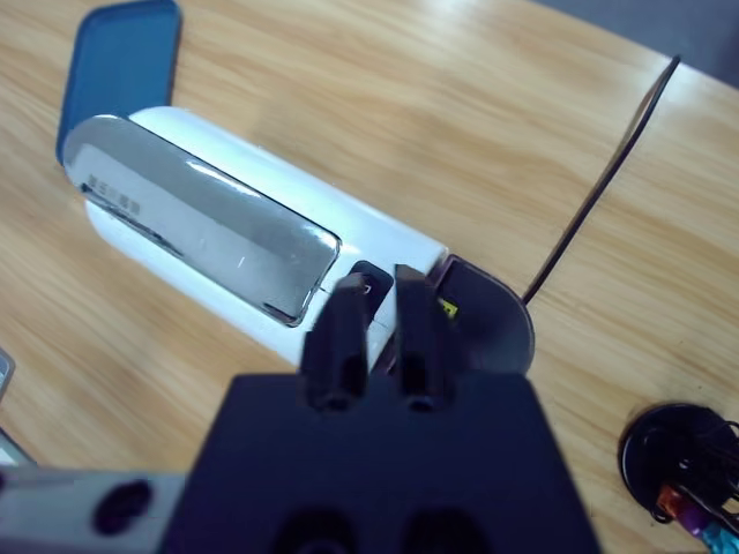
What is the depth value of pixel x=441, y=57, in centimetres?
38.4 cm
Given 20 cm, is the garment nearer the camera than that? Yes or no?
I can't find the garment in this picture.
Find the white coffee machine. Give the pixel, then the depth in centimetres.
x=231, y=244, 16.8 cm
